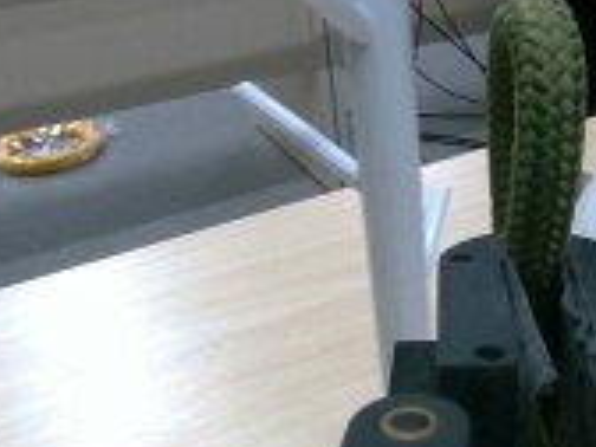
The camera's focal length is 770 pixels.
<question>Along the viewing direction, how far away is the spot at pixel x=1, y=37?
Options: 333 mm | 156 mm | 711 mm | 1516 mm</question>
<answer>1516 mm</answer>
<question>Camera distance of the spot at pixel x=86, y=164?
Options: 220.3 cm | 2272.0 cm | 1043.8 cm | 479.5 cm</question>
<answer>220.3 cm</answer>
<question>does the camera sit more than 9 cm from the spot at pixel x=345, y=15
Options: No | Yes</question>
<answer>Yes</answer>
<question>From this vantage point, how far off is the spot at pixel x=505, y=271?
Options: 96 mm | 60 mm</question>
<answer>96 mm</answer>
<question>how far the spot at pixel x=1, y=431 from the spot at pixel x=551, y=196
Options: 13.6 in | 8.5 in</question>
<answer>13.6 in</answer>
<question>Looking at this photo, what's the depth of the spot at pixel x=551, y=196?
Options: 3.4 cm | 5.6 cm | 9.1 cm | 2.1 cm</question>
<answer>9.1 cm</answer>
